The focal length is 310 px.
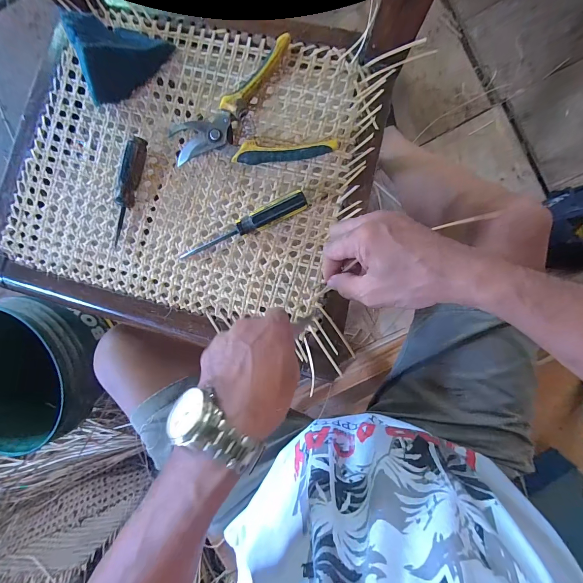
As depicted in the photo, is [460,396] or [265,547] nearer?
[265,547]

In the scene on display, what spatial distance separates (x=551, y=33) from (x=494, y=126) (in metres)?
0.251

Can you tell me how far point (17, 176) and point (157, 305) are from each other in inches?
9.58

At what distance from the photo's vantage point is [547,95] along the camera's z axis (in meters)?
0.728

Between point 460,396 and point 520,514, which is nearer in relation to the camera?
point 520,514

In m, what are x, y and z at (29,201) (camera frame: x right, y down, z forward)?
(-0.333, -0.115, 0.391)

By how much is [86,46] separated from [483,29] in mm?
855

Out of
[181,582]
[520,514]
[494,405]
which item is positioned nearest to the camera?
[181,582]

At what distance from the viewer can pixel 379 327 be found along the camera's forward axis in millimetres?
805

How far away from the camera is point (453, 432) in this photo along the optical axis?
1.254ft

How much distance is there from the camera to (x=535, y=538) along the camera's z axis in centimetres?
27.9

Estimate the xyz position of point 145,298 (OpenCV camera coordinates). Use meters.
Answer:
(-0.183, 0.009, 0.387)

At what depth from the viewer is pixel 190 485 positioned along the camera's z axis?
208 millimetres

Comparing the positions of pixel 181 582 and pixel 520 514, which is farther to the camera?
pixel 520 514

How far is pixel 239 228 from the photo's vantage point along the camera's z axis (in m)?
0.359

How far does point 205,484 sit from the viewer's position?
206 millimetres

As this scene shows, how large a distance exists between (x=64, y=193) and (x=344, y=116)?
0.359 meters

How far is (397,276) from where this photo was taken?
0.253 m

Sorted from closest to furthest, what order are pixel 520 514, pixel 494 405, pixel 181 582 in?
pixel 181 582, pixel 520 514, pixel 494 405

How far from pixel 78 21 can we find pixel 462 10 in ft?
2.781

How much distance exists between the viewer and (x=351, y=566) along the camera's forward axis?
0.217m

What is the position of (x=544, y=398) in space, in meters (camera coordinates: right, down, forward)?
(0.397, 0.169, 0.483)

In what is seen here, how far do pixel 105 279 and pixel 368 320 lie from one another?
0.599 m
